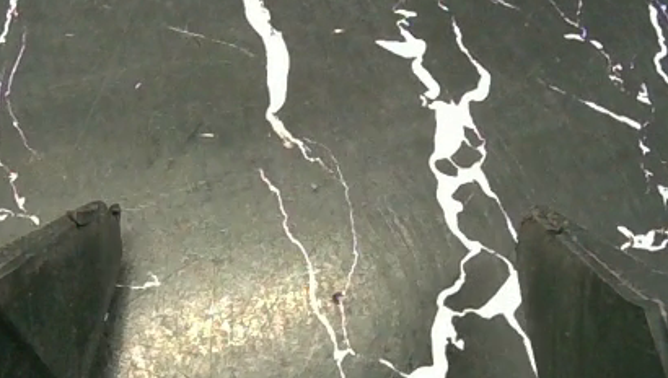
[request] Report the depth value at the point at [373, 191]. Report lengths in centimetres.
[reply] About 18.0cm.
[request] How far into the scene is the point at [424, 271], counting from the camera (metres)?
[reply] About 0.176m.
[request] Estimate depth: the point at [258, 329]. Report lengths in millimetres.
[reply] About 166mm.
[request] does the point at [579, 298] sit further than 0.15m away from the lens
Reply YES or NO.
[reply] NO.
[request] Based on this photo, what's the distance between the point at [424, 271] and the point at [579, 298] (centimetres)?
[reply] About 6.8cm.
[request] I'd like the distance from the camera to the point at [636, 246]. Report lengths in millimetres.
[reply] About 187mm.
